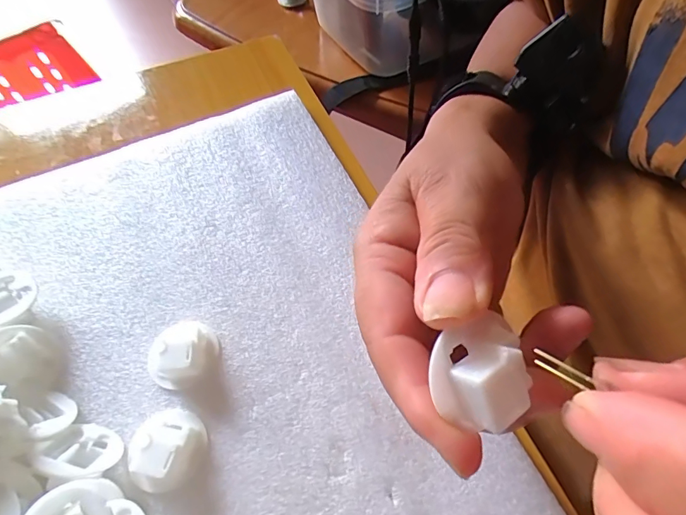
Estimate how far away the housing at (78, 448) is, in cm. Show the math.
Edges: (31, 458), (124, 446)
Physical size ≈ 3.9 cm
Apparent size = √((124 - 31)² + (458 - 446)²) = 94 px
Focal length ≈ 440 px
Distance from the camera = focal length × physical size / apparent size = 440 × 3.9 / 94 = 18.3 cm
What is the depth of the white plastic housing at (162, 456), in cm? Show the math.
Edges: (168, 408), (168, 492)
Physical size ≈ 3.6 cm
Apparent size = 492 - 408 = 84 px
Distance from the camera = focal length × physical size / apparent size = 440 × 3.6 / 84 = 18.9 cm
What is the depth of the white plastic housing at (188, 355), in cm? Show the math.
Edges: (151, 378), (212, 330)
Physical size ≈ 3.8 cm
Apparent size = √((212 - 151)² + (378 - 330)²) = 78 px
Distance from the camera = focal length × physical size / apparent size = 440 × 3.8 / 78 = 21.4 cm
